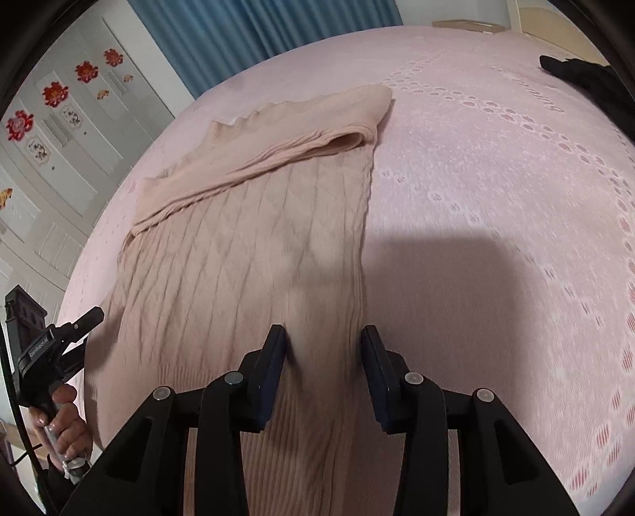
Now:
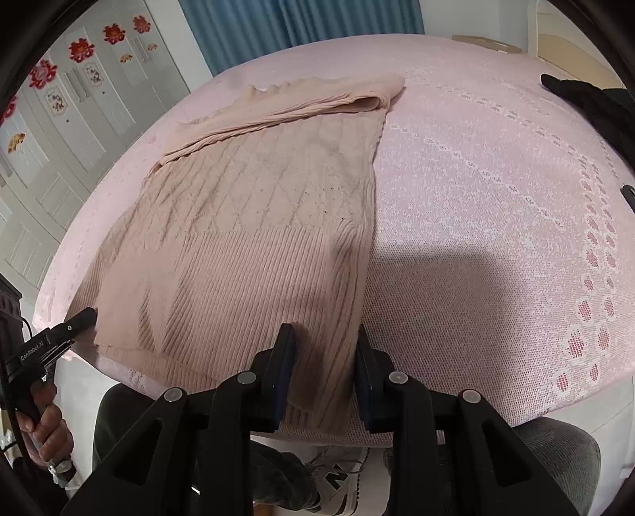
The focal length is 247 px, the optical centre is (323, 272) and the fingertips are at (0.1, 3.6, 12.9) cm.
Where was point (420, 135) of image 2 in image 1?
[423, 186]
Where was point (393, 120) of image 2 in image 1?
[384, 160]
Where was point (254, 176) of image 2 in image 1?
[215, 276]
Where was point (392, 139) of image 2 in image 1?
[385, 199]
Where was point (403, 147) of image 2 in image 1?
[401, 213]
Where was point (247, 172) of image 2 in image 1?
[208, 268]
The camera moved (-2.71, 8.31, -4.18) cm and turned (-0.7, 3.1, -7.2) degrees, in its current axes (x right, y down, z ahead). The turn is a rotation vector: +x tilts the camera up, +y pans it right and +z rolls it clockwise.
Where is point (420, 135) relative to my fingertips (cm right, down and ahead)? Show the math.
Match in image 1: (423, 186)
Lens distortion: too large to triangulate
Depth ≈ 21.0 cm
Right of the camera ≈ 10.0 cm
Down from the camera ≈ -14.0 cm
From the fingertips = (right, down, depth) - fingertips = (10.0, -14.0, 21.0) - (0.1, 3.6, 12.9) = (9.9, -17.6, 8.1) cm
Would the fingertips close on that exact spot? no
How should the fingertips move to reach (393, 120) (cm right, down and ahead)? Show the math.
Match in image 1: (384, 160)
Lens distortion: too large to triangulate
Depth ≈ 23.6 cm
Right of the camera ≈ 8.1 cm
Down from the camera ≈ -17.4 cm
From the fingertips = (right, down, depth) - fingertips = (8.1, -17.4, 23.6) - (0.1, 3.6, 12.9) = (8.0, -21.0, 10.7) cm
Would the fingertips close on that exact spot? no
